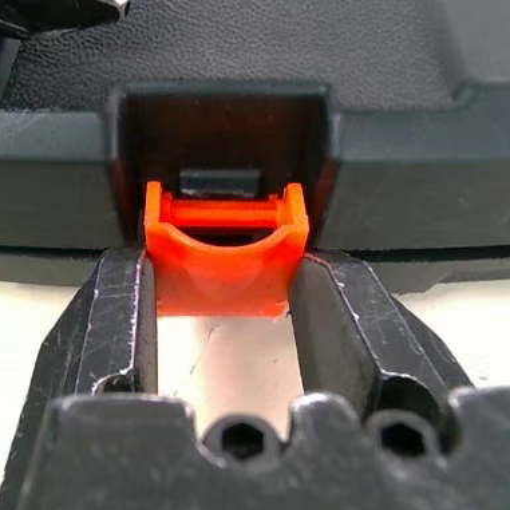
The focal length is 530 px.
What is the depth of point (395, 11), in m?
0.097
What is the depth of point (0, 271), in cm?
12.4
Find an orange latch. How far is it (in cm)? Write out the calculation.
Position in the image: (204, 279)
Edges: (147, 249), (304, 250)
Span in pixels = sqrt((304 - 147)**2 + (250 - 249)**2) = 157 px
Physical span ~ 2.8 cm
Distance from the camera = focal length * physical span / span in pixels = 530 * 2.8 / 157 = 9.5 cm
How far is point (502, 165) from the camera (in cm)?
8.5
